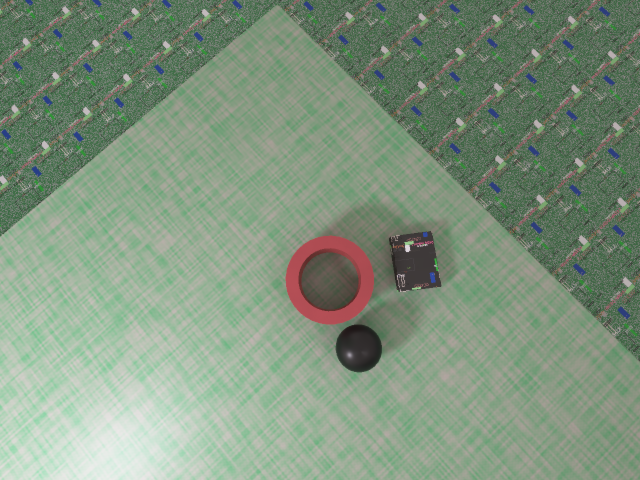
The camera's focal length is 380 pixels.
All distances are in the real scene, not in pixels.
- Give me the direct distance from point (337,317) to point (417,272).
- 0.120m
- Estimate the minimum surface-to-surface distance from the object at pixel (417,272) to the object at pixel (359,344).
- 0.059m
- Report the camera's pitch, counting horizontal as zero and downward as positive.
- 82°
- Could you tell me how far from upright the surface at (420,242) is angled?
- 90°
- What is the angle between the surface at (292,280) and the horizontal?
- 0°
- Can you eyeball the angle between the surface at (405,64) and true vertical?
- 90°
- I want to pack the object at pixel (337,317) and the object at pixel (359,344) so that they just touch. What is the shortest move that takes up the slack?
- 0.009m
